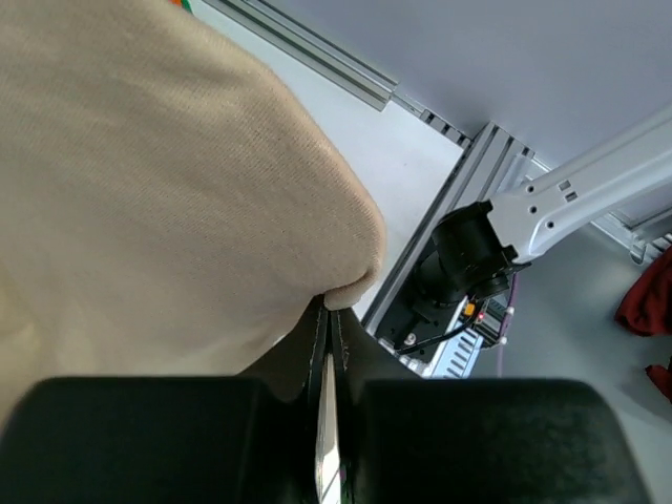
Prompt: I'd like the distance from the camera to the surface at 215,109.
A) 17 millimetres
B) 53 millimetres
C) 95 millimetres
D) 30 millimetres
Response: C)

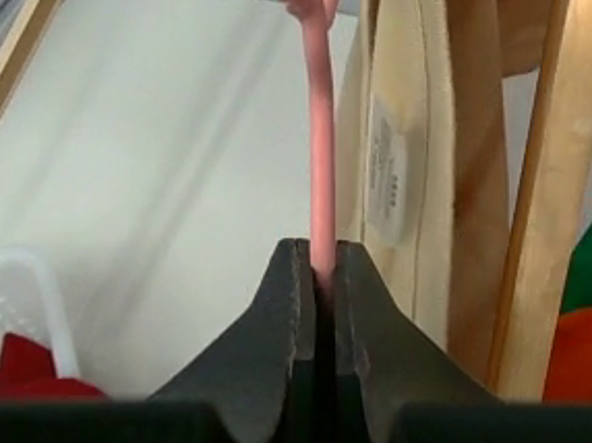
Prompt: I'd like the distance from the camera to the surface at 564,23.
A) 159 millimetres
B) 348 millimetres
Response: A)

